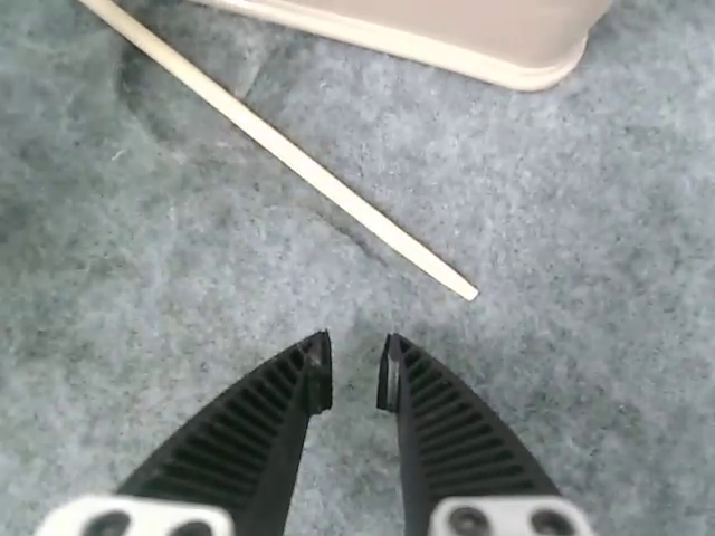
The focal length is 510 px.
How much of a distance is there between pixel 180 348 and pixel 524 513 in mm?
97

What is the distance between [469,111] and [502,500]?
0.109 meters

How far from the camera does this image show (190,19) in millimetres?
150

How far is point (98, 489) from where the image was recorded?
13.3 centimetres

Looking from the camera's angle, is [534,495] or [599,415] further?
[599,415]

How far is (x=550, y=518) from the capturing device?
73 millimetres

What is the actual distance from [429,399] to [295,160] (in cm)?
7.6

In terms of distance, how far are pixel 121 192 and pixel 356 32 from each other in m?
0.081

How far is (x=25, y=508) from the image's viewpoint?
0.132m

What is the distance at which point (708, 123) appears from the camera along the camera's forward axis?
5.94 inches

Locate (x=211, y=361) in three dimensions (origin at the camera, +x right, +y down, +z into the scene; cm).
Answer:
(-3.8, 2.7, 13.8)

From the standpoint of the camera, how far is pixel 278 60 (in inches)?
5.88

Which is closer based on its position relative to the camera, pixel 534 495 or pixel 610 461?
pixel 534 495

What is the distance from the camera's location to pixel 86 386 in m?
0.136

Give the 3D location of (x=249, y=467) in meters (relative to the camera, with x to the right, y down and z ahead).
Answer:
(-0.017, 0.034, 0.085)

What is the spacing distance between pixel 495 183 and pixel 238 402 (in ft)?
0.308

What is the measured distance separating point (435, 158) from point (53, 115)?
11.0cm

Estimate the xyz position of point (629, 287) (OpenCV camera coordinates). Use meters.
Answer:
(0.078, 0.007, 0.144)

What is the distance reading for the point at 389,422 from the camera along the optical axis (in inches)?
5.38

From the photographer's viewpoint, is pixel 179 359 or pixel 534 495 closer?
pixel 534 495

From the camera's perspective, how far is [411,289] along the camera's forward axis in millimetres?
142
